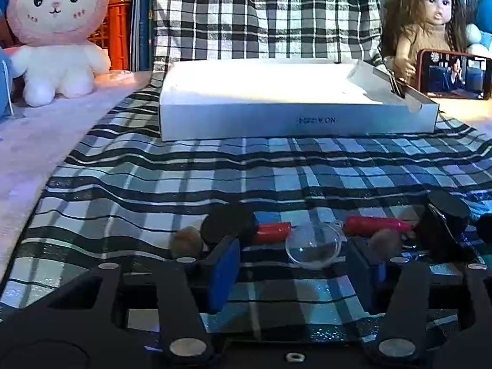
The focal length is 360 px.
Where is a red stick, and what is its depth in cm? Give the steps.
Pixel: (271, 232)
Edge pixels: (256, 233), (289, 233)
Size in the image = 289 - 256 = 33 px
Real size: about 2.0 cm
Distance = focal length * real size / size in the image = 360 * 2.0 / 33 = 21.8 cm
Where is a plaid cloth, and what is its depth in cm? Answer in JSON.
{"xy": [248, 182], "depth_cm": 26.4}
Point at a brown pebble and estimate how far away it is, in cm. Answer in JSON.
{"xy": [185, 240], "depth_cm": 18.5}
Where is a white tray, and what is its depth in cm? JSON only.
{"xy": [297, 122], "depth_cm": 34.1}
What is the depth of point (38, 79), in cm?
41.1
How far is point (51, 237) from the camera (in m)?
0.17
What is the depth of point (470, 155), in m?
0.34
